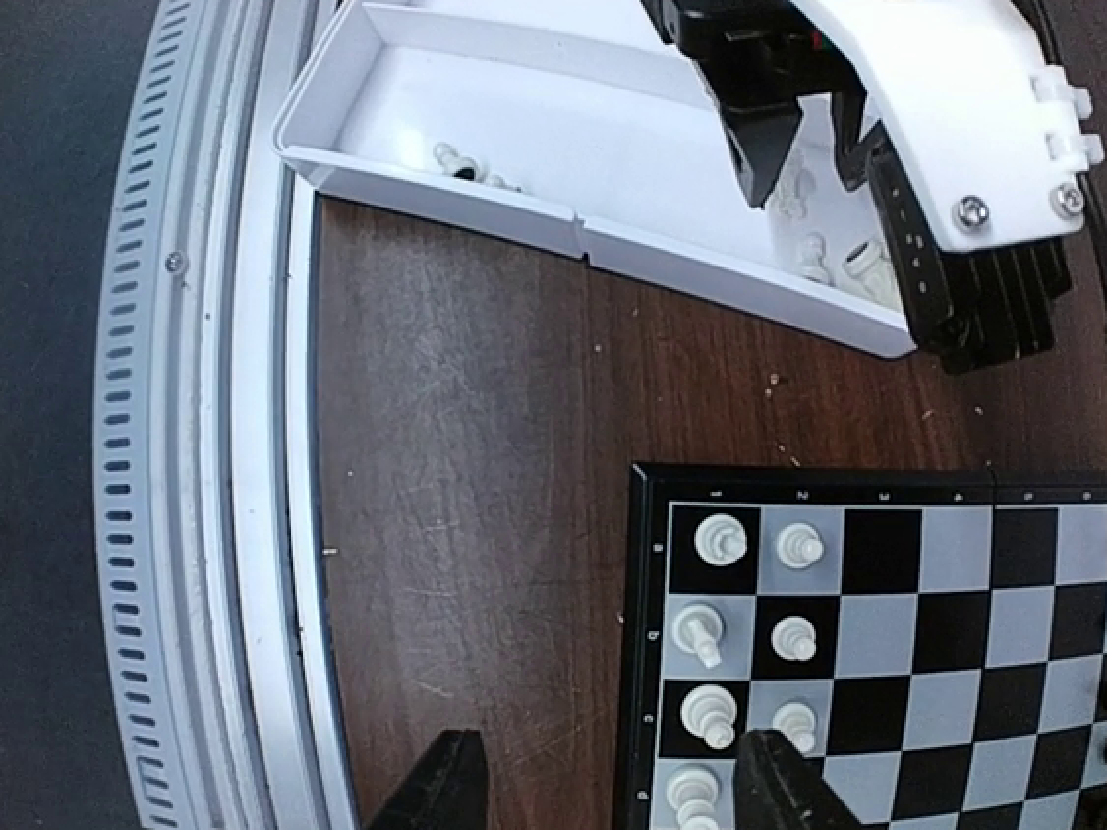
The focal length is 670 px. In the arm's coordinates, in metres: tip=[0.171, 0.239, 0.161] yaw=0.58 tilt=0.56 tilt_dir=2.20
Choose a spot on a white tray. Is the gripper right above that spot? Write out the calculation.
White tray: at (508, 52)
Where the gripper would land: (621, 623)
Error right in the image ≈ -0.043 m
Error up in the image ≈ 0.235 m
Image right, in the arm's axes = (cos(yaw), sin(yaw)) = (cos(0.58), sin(0.58)) = (0.836, 0.548)
Image up, in the arm's axes = (-sin(yaw), cos(yaw)) = (-0.548, 0.836)
Move = error right * image right + error up * image up = -0.043 * (0.836, 0.548) + 0.235 * (-0.548, 0.836) = (-0.165, 0.173) m
Target = tip + move = (0.171, 0.239) + (-0.165, 0.173) = (0.006, 0.412) m
Distance to move = sqrt((-0.165)^2 + 0.173^2) = 0.239 m
Lined up (within 0.02 m)? 0.239 >= 0.02, so no
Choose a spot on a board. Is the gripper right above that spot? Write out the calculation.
Board: at (968, 600)
Where the gripper would land: (621, 623)
Error right in the image ≈ 0.134 m
Error up in the image ≈ 0.000 m
Image right, in the arm's axes = (cos(yaw), sin(yaw)) = (cos(0.58), sin(0.58)) = (0.836, 0.548)
Image up, in the arm's axes = (-sin(yaw), cos(yaw)) = (-0.548, 0.836)
Move = error right * image right + error up * image up = 0.134 * (0.836, 0.548) + 0.000 * (-0.548, 0.836) = (0.112, 0.073) m
Target = tip + move = (0.171, 0.239) + (0.112, 0.073) = (0.283, 0.312) m
Distance to move = sqrt(0.112^2 + 0.073^2) = 0.134 m
Lined up (within 0.02 m)? 0.134 >= 0.02, so no
